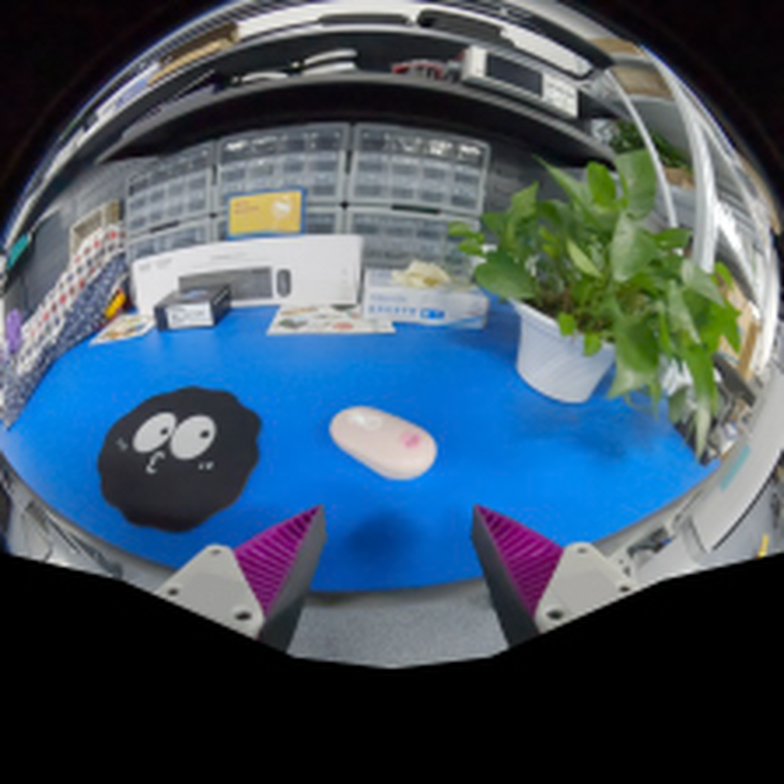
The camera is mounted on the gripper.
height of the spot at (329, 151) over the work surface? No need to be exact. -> 32 centimeters
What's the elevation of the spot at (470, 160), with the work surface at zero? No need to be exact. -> 34 centimeters
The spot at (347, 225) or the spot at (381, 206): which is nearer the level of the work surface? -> the spot at (347, 225)
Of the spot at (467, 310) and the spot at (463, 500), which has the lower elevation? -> the spot at (463, 500)
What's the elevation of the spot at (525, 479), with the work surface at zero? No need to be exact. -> 0 centimeters
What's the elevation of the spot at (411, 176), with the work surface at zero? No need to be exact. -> 28 centimeters
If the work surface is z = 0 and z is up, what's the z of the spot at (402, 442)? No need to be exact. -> 3 centimeters
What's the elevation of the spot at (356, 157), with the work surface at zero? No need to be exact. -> 31 centimeters
